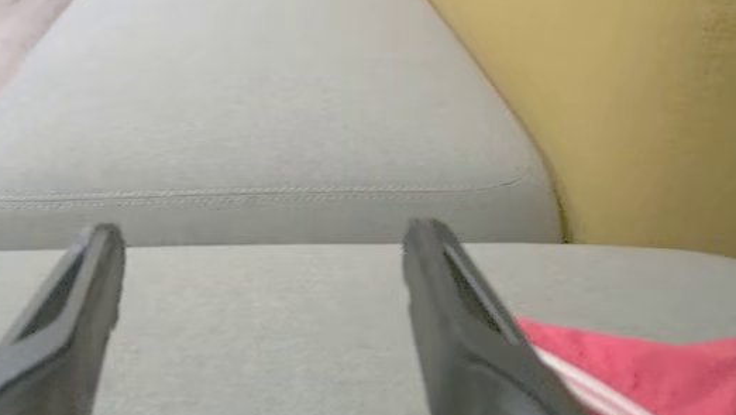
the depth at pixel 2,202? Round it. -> Its depth is about 53 cm.
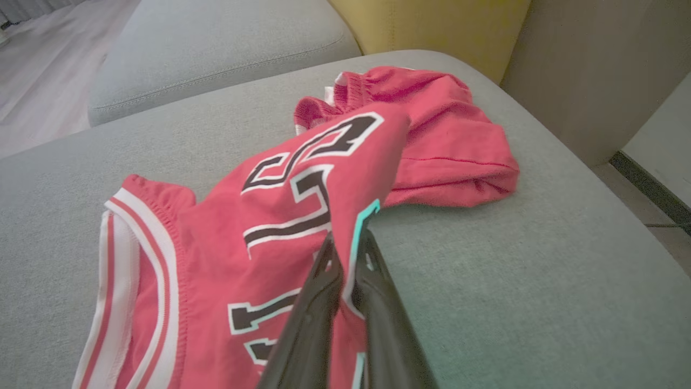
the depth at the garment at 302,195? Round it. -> Its depth is about 10 cm.
